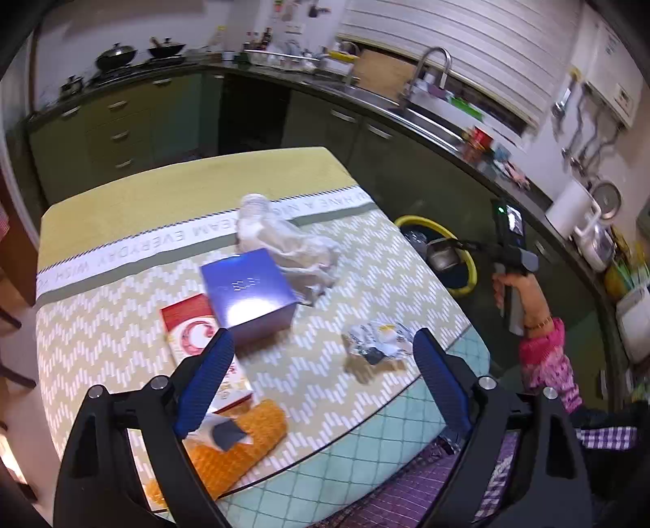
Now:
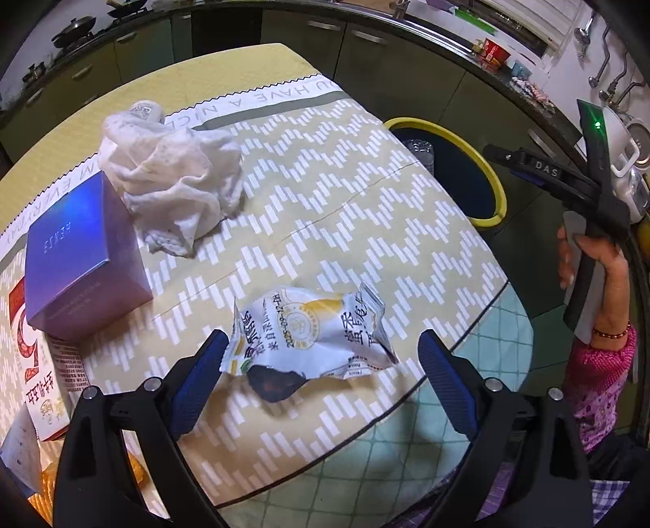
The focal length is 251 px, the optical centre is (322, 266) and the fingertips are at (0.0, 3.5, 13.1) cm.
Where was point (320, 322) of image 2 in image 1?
[386, 334]
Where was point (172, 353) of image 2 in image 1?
[308, 355]
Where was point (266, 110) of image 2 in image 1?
[330, 215]
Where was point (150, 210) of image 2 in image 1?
[291, 276]
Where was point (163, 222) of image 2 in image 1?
[296, 284]
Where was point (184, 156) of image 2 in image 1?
[320, 253]
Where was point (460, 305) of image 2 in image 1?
[443, 335]
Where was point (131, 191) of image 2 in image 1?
[280, 263]
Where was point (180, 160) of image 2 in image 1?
[317, 255]
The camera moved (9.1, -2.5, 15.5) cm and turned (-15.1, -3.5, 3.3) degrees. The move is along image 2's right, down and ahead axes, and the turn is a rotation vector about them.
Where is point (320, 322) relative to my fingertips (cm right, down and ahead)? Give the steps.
Same point in image 1: (386, 334)
Lens distortion: too large to triangulate
Depth by eye ≈ 11.1 cm
Right of the camera = (x − centre x) × depth ÷ focal length = (320 − 322) × 11.1 ÷ 251 = -0.1 cm
Down from the camera = (y − centre y) × depth ÷ focal length = (322 − 266) × 11.1 ÷ 251 = 2.5 cm
Offset = (right, down, depth) − fingertips = (-0.1, 2.5, 11.1) − (0.0, 3.5, 13.1) = (-0.1, -1.0, -2.0) cm
Between the fingers? maybe
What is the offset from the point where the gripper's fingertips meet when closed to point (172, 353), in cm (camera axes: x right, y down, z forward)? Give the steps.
Same point in image 1: (308, 355)
Lens distortion: too large to triangulate
Depth by eye ≈ 12.0 cm
Right of the camera ≈ -8.8 cm
Down from the camera ≈ 5.1 cm
Offset = (right, down, depth) − fingertips = (-8.8, 5.1, 12.0) − (0.0, 3.5, 13.1) = (-8.8, 1.6, -1.1) cm
Between the fingers? no
